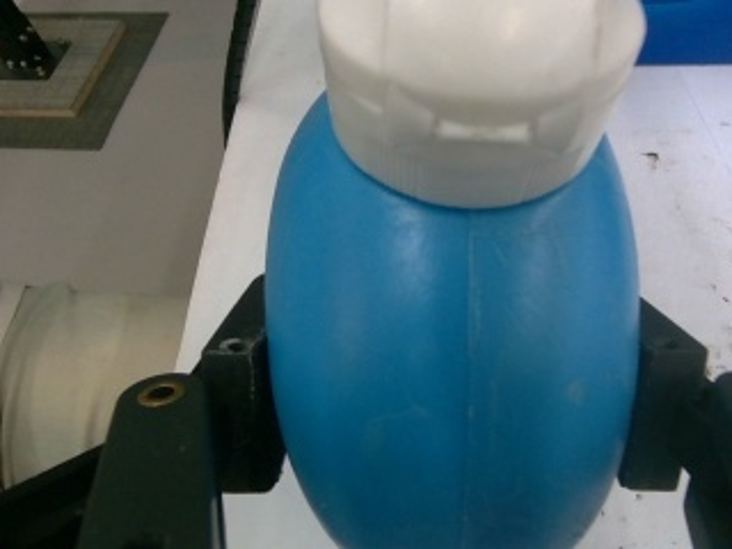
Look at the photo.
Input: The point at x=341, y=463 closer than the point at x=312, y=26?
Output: Yes.
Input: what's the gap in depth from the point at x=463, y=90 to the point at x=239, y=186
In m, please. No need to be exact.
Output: Around 0.24 meters deeper.
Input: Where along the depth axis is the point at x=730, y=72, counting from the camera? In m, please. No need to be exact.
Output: Looks like 0.32 meters.
